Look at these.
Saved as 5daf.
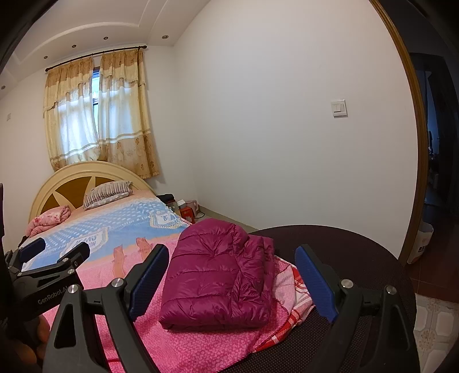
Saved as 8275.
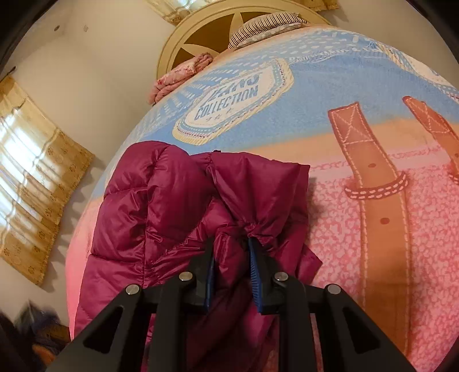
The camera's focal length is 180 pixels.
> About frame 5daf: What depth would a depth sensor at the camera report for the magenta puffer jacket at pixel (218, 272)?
It's roughly 0.34 m from the lens.
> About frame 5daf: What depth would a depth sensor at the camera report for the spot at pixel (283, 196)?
Roughly 1.49 m from the viewpoint.
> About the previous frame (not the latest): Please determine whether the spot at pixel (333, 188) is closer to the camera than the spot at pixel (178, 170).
Yes
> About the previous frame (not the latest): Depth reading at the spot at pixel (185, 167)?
Roughly 2.46 m.
